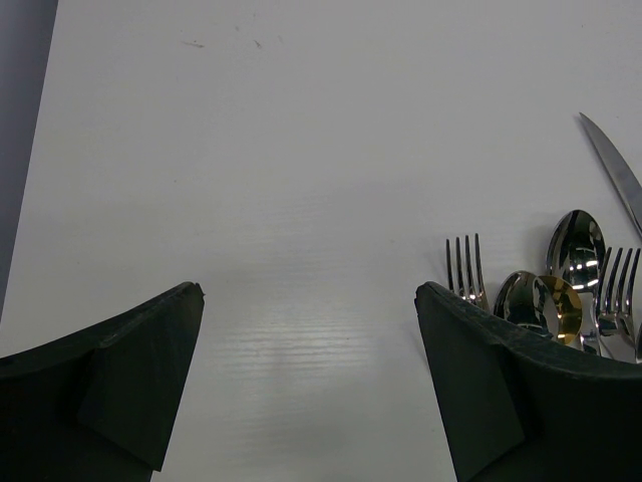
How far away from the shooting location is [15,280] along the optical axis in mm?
275

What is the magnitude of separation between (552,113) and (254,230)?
0.245 m

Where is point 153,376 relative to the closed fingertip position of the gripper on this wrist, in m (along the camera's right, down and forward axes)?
(-0.042, 0.020, -0.039)

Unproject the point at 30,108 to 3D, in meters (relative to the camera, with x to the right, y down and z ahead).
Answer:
(-0.252, -0.118, 0.334)

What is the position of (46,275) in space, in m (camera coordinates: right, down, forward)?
(-0.197, 0.020, 0.275)

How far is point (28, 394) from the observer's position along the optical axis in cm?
6.5

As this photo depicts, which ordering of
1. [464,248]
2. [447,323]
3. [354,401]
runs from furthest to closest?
[464,248], [354,401], [447,323]

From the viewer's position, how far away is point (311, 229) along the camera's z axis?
0.918ft

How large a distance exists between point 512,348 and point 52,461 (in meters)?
0.092

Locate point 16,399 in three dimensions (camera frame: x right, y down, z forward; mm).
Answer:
(-49, 24, 62)

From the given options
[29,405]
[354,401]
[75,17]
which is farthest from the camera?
[75,17]

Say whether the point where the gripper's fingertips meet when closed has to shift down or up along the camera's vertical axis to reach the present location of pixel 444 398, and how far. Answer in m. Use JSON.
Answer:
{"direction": "down", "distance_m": 0.030}

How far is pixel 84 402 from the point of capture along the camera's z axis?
79 mm

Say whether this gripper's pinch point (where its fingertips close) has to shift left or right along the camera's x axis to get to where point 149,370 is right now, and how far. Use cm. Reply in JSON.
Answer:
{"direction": "left", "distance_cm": 4.2}

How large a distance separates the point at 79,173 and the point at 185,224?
98 mm

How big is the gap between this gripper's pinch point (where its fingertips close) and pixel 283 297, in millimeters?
120

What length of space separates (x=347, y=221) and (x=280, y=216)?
0.048 meters

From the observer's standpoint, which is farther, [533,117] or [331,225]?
[533,117]

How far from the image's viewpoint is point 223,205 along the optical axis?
288 millimetres

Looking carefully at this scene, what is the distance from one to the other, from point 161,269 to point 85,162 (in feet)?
0.368

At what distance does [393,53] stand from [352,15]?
0.178 feet

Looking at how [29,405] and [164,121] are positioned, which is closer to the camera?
[29,405]

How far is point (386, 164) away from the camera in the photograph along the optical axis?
293 mm

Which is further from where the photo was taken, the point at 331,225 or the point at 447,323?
the point at 331,225

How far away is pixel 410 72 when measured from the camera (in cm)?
31.7

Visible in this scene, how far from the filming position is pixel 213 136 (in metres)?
0.306

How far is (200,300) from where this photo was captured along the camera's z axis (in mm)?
152
